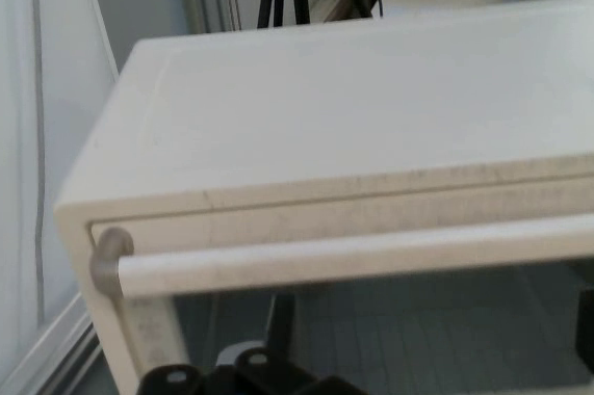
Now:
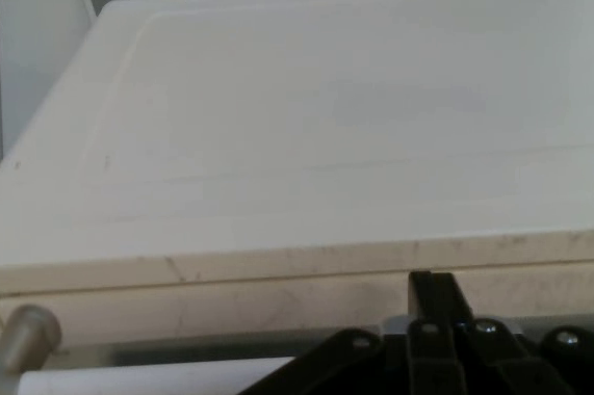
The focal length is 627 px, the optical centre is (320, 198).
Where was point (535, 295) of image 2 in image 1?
[436, 211]
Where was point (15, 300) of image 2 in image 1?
[103, 225]
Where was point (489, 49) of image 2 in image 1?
[417, 66]
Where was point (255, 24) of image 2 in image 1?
[250, 54]
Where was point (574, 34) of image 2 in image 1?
[477, 54]
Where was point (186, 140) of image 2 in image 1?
[208, 128]
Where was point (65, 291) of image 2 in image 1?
[137, 217]
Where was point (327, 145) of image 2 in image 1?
[303, 127]
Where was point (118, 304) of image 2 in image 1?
[171, 225]
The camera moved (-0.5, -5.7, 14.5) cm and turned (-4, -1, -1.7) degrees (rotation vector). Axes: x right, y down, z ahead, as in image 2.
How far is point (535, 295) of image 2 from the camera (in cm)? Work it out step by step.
Same point in image 1: (436, 211)
Lens distortion: small
Corrected for the turn = (436, 211) rotated by (4, 1, 1.7) degrees = (448, 171)
Shift in y = 171 - 295 = -124 px
Pixels from centre = 171 - 198 = -27 px
Depth = (focal length * move down - pixels from centre * move ahead) / shift = (627 * (-5.7) - (-27) * 14.5) / (-124) = (-3573.9 - (-391.5)) / (-124) = -3182.4 / (-124) = 25.7 cm
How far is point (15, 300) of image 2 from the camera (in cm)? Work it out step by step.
Same point in image 1: (103, 225)
Lens distortion: small
Corrected for the turn = (103, 225) rotated by (4, 1, 1.7) degrees = (115, 175)
Shift in y = 175 - 300 = -125 px
Pixels from centre = 175 - 198 = -23 px
Depth = (focal length * move down - pixels from centre * move ahead) / shift = (627 * (-5.7) - (-23) * 14.5) / (-125) = (-3573.9 - (-333.5)) / (-125) = -3240.4 / (-125) = 25.9 cm
